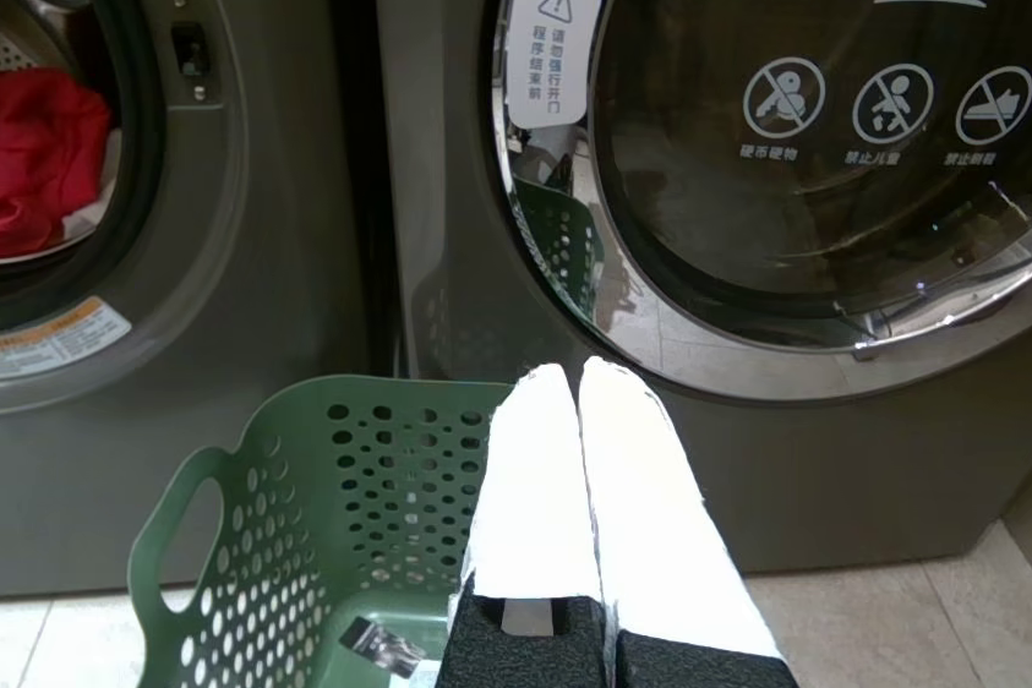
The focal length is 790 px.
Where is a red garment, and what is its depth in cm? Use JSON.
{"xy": [14, 173], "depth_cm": 69.2}
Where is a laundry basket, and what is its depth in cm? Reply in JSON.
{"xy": [345, 481], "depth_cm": 76.5}
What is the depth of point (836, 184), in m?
0.578
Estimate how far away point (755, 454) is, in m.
0.773
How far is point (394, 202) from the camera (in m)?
0.596
